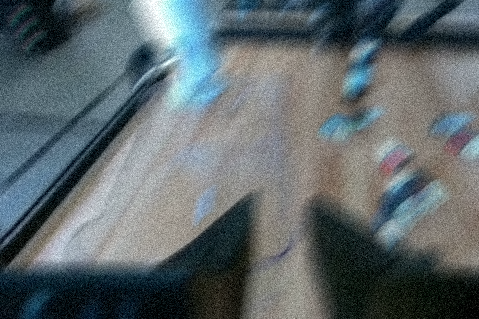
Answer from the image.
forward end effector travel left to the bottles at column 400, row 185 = 222 mm
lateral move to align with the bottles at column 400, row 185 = right 160 mm
